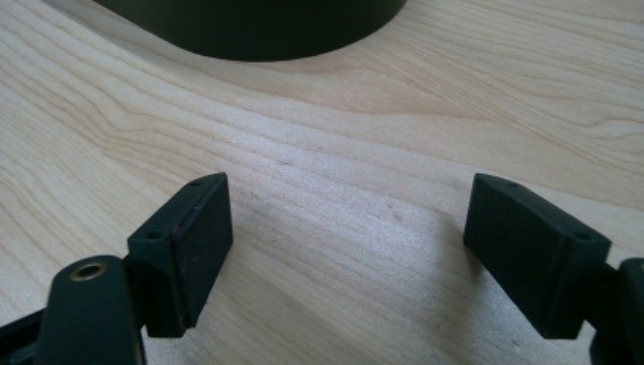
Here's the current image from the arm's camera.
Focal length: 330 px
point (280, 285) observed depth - 3.8 in
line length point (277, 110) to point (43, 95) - 3.7 in
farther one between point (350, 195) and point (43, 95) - point (43, 95)
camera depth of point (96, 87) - 5.2 in
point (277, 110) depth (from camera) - 5.0 in
